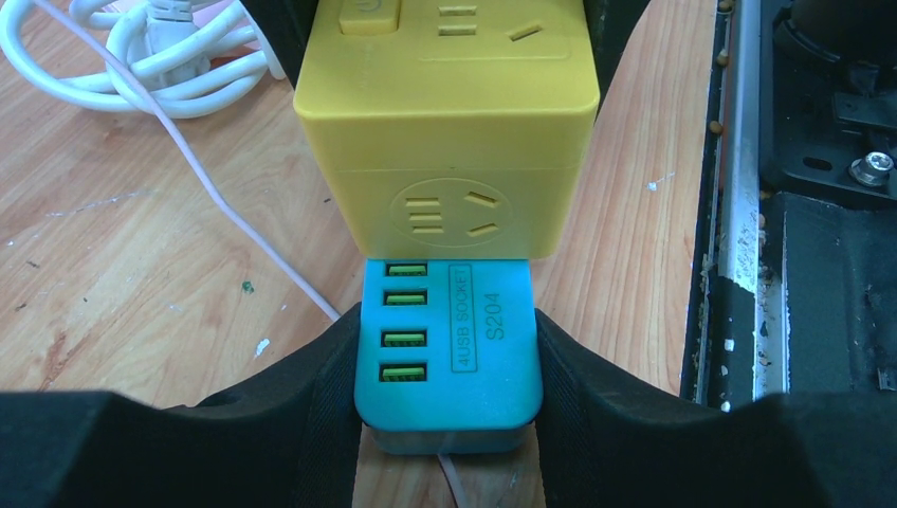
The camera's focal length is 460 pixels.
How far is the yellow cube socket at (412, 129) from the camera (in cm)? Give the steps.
Physical size ~ 5.6 cm
Endpoints: (305, 129), (591, 129)
Size in the image = 591 - 305 = 286 px
Depth = focal length * physical size / size in the image = 460 * 5.6 / 286 = 9.0 cm
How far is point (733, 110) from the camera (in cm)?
21.6
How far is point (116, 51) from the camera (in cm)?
19.0
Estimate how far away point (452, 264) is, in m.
0.13
